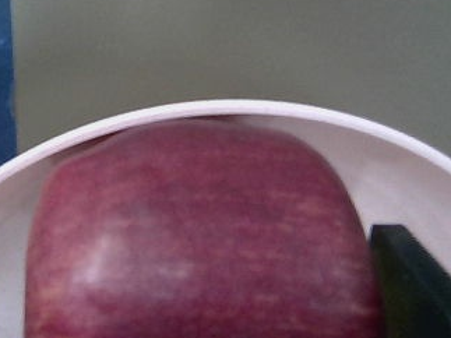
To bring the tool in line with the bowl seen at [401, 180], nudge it right.
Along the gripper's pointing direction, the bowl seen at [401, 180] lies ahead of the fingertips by 0.015 m.
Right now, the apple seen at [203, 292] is 0.050 m from the gripper tips.
